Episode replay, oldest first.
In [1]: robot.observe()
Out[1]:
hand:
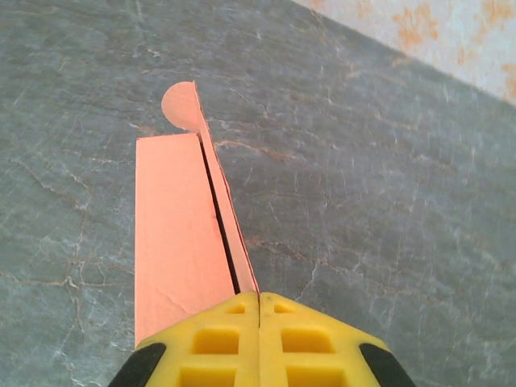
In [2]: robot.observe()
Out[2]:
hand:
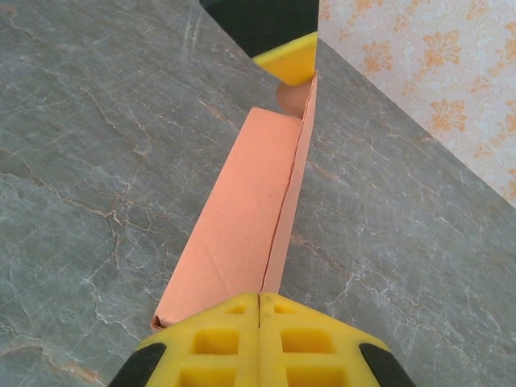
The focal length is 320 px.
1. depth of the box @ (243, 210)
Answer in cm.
15.4
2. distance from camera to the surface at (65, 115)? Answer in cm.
27.8
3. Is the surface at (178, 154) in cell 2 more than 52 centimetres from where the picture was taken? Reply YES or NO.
NO
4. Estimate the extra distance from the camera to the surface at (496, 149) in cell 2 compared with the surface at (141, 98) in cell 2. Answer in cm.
12.0
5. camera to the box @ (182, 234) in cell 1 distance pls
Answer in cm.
15.1
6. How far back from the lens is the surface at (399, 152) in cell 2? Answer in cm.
43.2
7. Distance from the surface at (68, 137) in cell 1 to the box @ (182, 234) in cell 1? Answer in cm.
25.3
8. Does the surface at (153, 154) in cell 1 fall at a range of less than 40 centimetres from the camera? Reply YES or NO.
YES
